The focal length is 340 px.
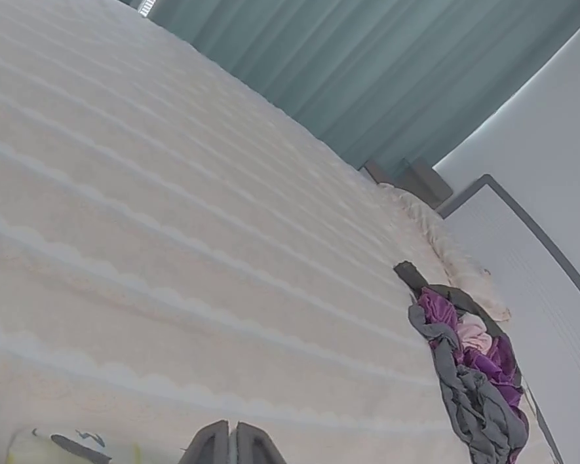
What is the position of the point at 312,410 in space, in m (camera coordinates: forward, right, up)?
(0.286, 0.024, -0.161)

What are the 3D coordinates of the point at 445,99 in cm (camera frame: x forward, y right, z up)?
(177.8, 87.5, 72.6)

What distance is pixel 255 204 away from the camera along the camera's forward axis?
0.49 meters

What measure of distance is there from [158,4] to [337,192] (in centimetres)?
102.9

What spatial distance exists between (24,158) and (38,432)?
0.730 feet

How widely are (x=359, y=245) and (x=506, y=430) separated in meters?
0.45

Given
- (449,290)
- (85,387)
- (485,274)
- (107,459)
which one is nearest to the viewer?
(107,459)

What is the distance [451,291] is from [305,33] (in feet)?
3.96

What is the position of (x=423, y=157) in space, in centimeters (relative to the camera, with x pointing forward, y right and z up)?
(203.9, 81.9, 45.5)

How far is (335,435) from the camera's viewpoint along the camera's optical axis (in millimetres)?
284

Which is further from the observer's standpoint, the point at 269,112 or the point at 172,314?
the point at 269,112

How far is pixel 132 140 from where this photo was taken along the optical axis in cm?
37.1

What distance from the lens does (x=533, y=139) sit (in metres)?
1.62

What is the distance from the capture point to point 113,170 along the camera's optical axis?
1.010ft

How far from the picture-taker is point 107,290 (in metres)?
0.21

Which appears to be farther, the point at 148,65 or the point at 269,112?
the point at 269,112

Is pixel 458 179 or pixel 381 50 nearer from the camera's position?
pixel 381 50

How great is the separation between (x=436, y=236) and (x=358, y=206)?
58.2 cm

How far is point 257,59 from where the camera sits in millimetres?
1407

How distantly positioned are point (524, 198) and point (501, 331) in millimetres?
1113

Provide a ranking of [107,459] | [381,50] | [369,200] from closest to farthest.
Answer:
[107,459], [369,200], [381,50]

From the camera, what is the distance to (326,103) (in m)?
1.65

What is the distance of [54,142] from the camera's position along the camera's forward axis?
0.27 m
